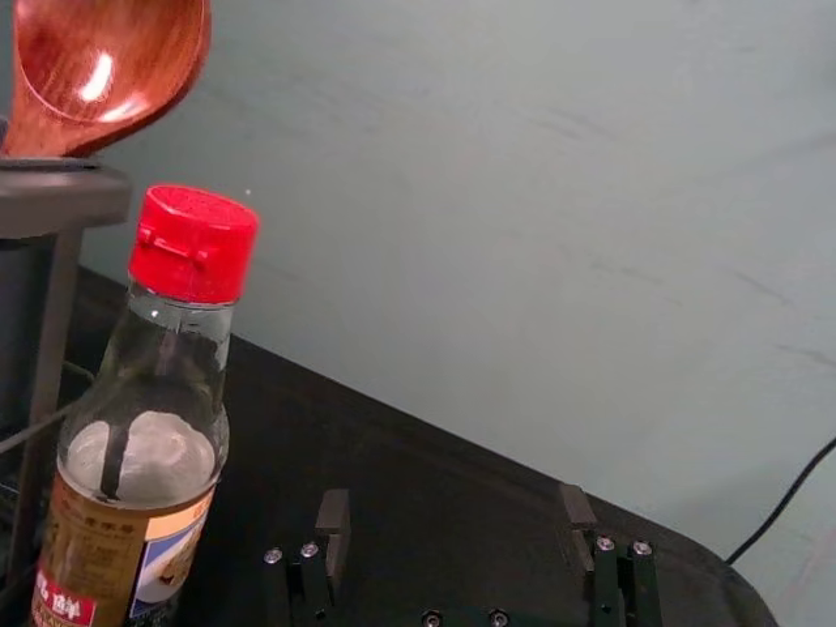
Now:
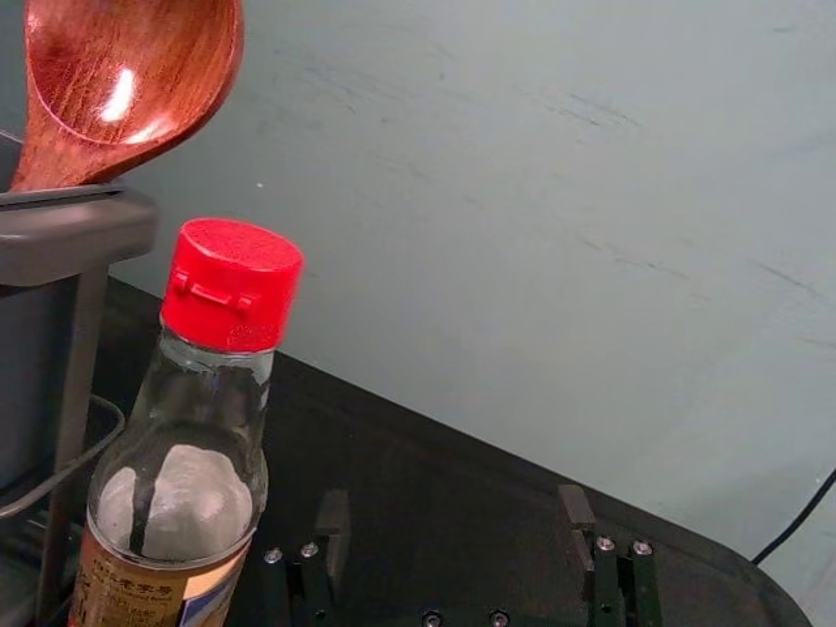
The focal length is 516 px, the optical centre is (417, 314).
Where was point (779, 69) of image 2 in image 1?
[745, 84]
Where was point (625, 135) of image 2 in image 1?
[600, 144]
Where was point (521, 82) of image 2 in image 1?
[501, 92]
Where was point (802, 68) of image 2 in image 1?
[767, 83]
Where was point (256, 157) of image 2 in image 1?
[243, 161]
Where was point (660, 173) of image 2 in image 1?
[634, 181]
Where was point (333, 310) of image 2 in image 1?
[317, 313]
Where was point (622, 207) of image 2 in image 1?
[598, 213]
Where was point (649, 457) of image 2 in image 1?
[627, 460]
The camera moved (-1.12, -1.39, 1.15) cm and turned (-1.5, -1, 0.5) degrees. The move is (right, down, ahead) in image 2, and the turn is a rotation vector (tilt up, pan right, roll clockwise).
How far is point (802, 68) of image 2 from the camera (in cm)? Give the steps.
In image 1: (767, 83)
Lens distortion: small
Without the rotation = (767, 83) rotated by (1.5, 1, -0.5) degrees = (783, 60)
Shift in x = 783 - 802 = -19 px
Pixels from centre = 783 - 417 = 366 px
Depth = (focal length * move right - pixels from centre * move ahead) / shift = (516 * (-1.12) - 366 * 1.15) / (-19) = (-577.92 - 420.9) / (-19) = -998.82 / (-19) = 52.6 cm
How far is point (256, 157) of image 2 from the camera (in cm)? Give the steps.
In image 1: (243, 161)
Lens distortion: small
Without the rotation = (243, 161) rotated by (1.5, 1, -0.5) degrees = (250, 149)
Shift in y = 149 - 157 = -8 px, too small to triangulate
Estimated depth ~ 66.4 cm
